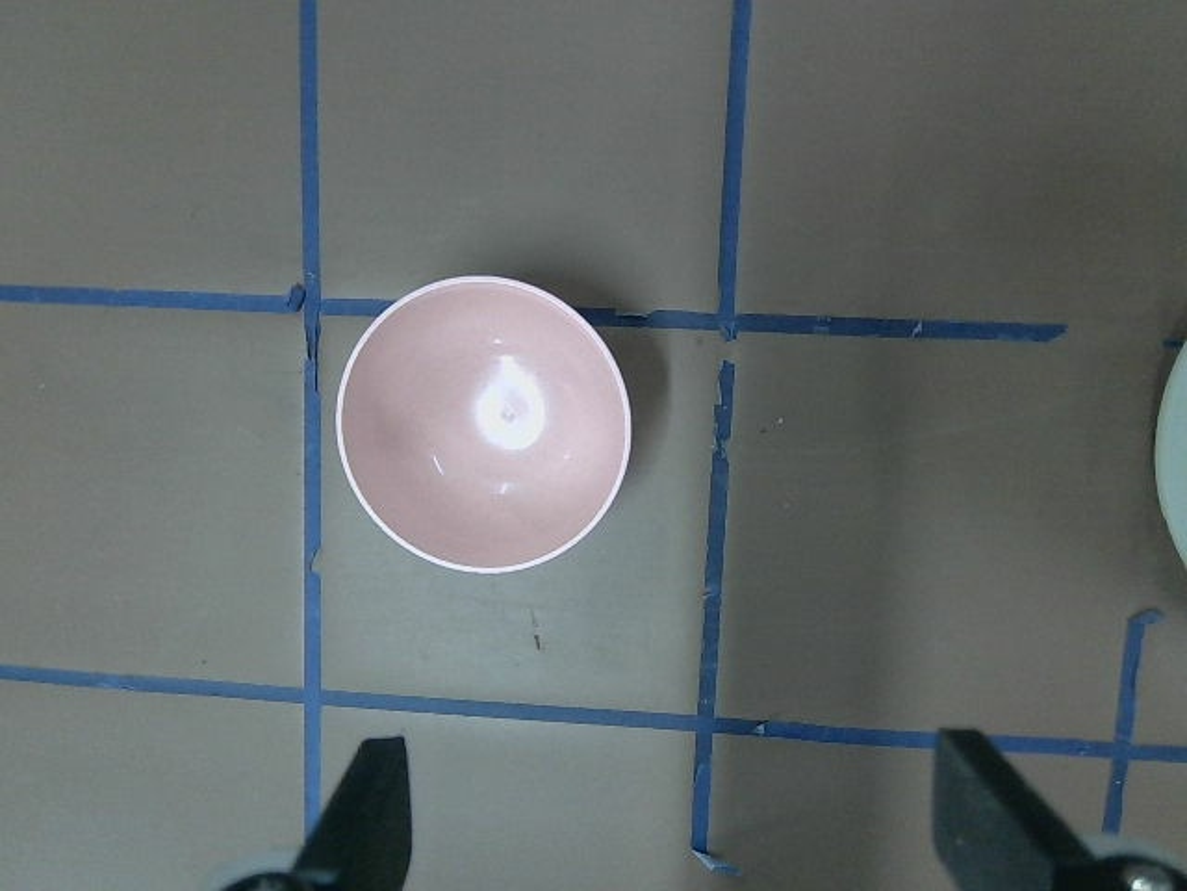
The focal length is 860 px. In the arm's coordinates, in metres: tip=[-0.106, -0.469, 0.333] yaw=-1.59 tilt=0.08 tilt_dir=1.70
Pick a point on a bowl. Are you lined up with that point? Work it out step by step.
Bowl: at (485, 416)
Spot straight below the gripper: (666, 479)
Offset right in the image ≈ -0.104 m
Offset up in the image ≈ 0.038 m
Image right, in the arm's axes = (cos(yaw), sin(yaw)) = (cos(-1.59), sin(-1.59)) = (-0.019, -1.000)
Image up, in the arm's axes = (-sin(yaw), cos(yaw)) = (1.000, -0.019)
Move = offset right · image right + offset up · image up = -0.104 · (-0.019, -1.000) + 0.038 · (1.000, -0.019) = (0.040, 0.103) m
New position = tip + move = (-0.106, -0.469) + (0.040, 0.103) = (-0.066, -0.366) m
Distance to move = √(0.040² + 0.103²) = 0.110 m
Lined up (within 0.02 m)? 0.110 ≥ 0.02, so no
